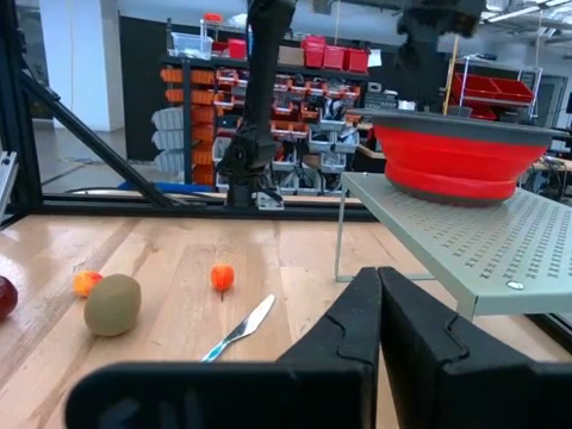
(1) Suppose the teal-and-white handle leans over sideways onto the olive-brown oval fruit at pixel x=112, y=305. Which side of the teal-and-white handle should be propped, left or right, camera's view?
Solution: left
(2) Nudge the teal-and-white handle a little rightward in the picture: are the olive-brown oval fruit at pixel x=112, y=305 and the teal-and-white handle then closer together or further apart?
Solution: further apart
